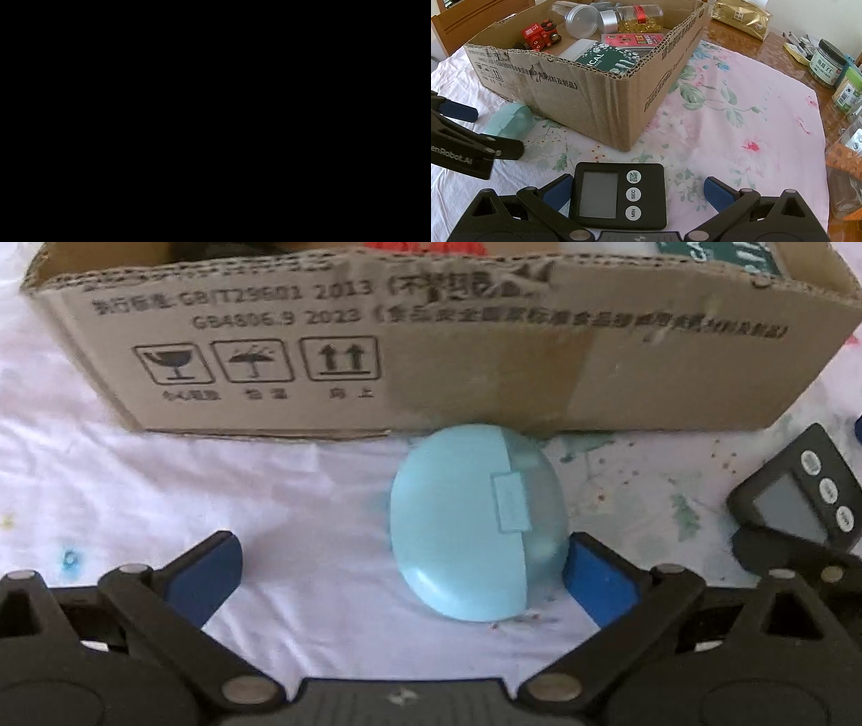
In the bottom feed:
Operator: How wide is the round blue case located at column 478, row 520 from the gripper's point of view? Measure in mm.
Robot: Around 49 mm across.
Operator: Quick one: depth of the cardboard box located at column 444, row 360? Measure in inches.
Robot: Approximately 5.3 in.
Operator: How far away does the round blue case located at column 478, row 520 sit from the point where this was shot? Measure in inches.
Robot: Close to 5.3 in.
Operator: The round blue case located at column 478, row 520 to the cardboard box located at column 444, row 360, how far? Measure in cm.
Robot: Around 4.3 cm, point to point.
